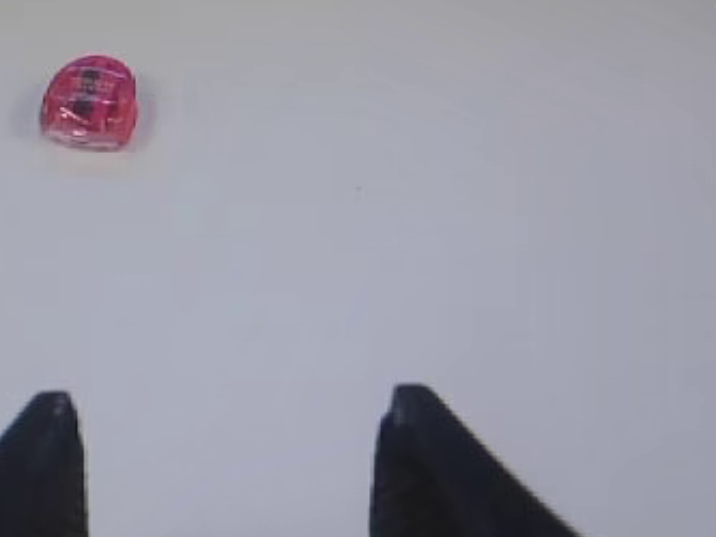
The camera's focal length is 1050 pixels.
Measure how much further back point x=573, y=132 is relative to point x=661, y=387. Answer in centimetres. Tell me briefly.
Looks like 6.6cm.
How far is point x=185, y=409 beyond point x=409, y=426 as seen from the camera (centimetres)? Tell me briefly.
Around 25.2cm, I think.
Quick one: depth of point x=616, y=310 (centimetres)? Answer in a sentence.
Point x=616, y=310 sits about 40.1cm away.
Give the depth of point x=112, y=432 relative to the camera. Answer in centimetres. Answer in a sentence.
I'd estimate 35.1cm.
